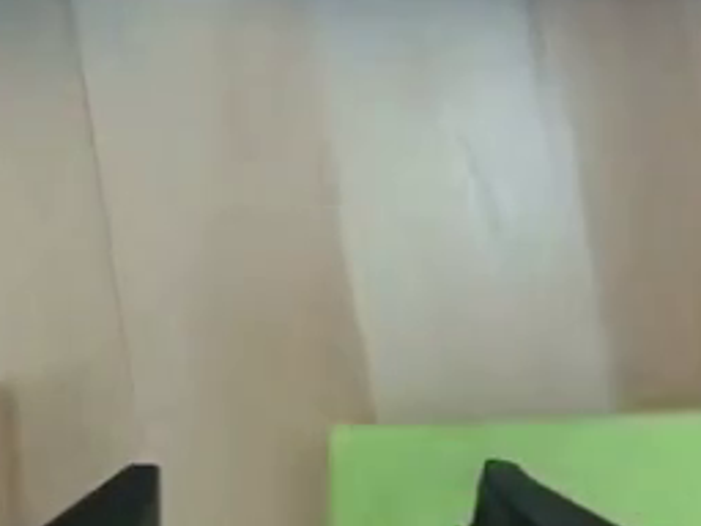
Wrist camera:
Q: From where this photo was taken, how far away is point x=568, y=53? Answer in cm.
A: About 17.3 centimeters
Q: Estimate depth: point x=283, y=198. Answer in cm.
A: About 16.4 centimeters
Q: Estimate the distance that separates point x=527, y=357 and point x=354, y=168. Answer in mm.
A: About 46 millimeters
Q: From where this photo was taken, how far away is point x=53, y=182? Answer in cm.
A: About 15.9 centimeters
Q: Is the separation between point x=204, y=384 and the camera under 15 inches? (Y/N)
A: Y
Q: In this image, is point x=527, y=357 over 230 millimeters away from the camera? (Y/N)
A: N
